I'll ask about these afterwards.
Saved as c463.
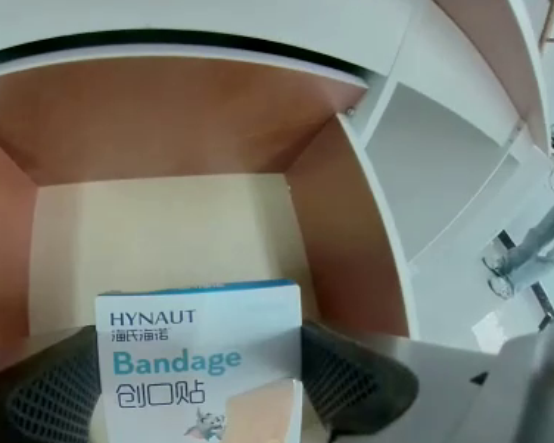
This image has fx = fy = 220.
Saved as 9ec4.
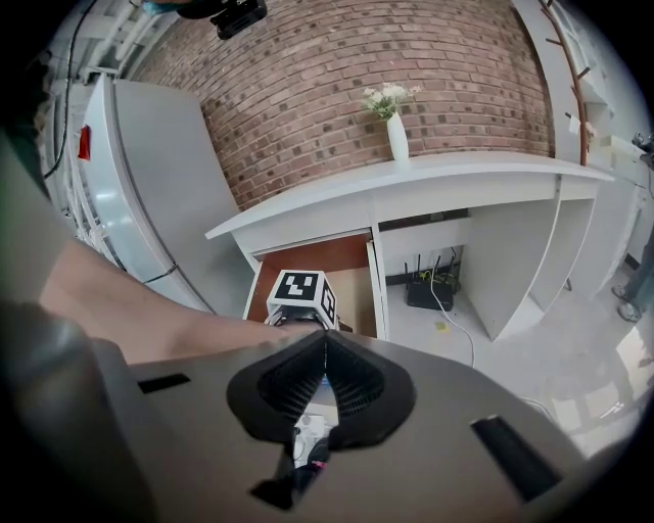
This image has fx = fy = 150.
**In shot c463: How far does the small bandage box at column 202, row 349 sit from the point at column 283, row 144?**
It comes to 0.183 meters.

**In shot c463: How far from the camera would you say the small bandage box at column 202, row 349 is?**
0.068 meters, roughly.

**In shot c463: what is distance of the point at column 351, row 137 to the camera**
0.175 meters, roughly.

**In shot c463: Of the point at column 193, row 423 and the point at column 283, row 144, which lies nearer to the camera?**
That's the point at column 193, row 423.

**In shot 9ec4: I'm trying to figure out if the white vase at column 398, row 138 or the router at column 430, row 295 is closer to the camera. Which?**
The white vase is nearer the lens.

